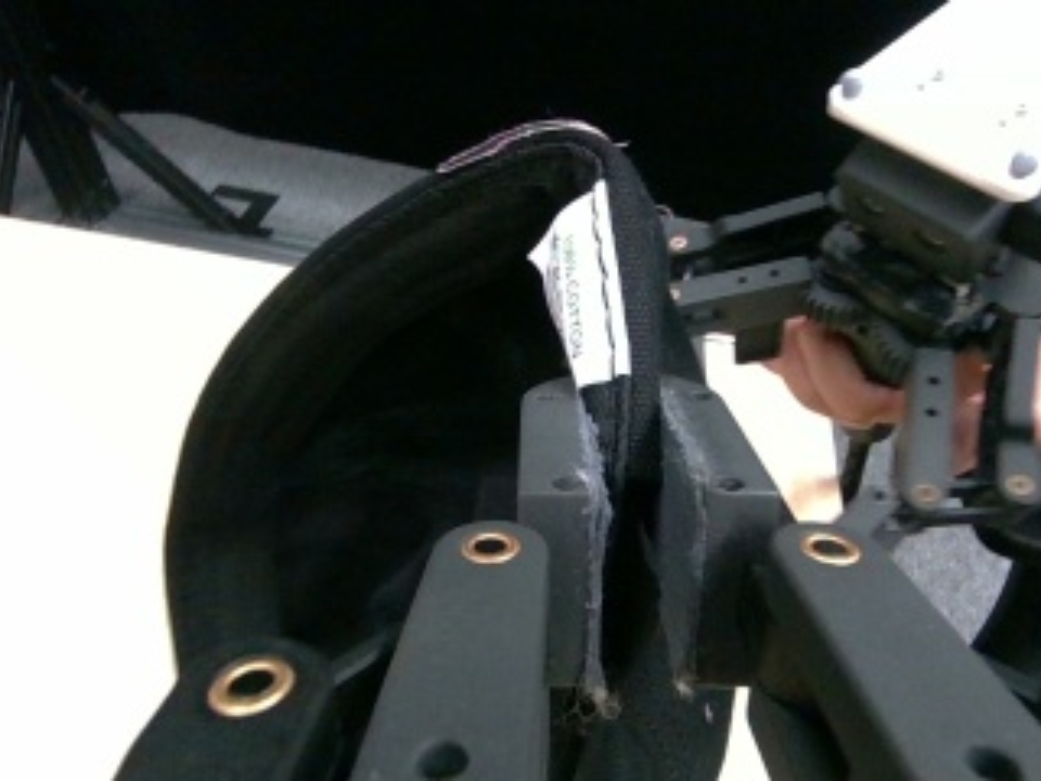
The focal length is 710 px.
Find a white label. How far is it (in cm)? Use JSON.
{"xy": [574, 258], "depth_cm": 10.6}
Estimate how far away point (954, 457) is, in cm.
19.8
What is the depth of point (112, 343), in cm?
39.0
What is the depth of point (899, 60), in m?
0.183
